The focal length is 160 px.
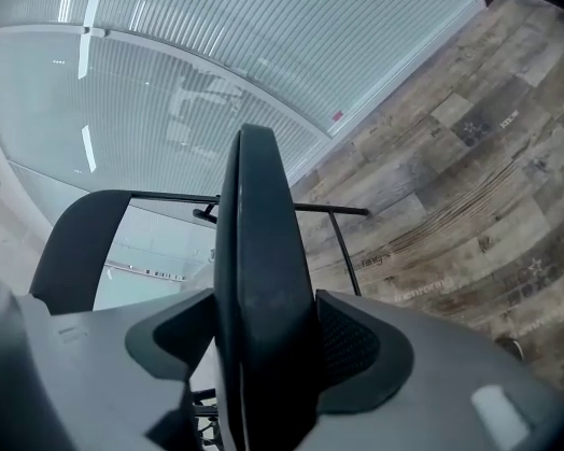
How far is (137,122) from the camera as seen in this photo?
0.502 meters

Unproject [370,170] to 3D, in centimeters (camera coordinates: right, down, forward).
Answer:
(34.7, -20.7, 57.2)

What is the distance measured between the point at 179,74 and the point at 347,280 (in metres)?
1.003

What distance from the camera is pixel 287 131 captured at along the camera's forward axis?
70.6cm

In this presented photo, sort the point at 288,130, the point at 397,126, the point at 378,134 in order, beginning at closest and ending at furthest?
1. the point at 397,126
2. the point at 378,134
3. the point at 288,130

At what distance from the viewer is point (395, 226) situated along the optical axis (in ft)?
1.521

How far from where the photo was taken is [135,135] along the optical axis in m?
0.552

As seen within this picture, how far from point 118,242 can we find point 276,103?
2409 millimetres

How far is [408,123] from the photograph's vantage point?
17.91 inches

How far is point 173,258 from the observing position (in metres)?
2.006

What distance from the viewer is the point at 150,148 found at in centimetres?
63.7

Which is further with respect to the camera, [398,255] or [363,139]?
[363,139]

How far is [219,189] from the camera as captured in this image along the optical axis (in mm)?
984

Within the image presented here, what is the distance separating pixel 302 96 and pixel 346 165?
350 mm

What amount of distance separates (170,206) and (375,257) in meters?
1.286

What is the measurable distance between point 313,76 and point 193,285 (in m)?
3.354

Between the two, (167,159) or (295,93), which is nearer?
(295,93)

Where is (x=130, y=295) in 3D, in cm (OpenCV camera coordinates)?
(-330.4, 164.3, 263.0)

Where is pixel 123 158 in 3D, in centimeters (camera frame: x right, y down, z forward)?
(-90.8, -37.0, 63.9)

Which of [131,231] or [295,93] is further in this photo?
[131,231]

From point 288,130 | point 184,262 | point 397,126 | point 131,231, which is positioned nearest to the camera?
point 397,126

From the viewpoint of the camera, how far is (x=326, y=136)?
2.350 feet

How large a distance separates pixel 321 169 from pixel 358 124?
28.9 centimetres
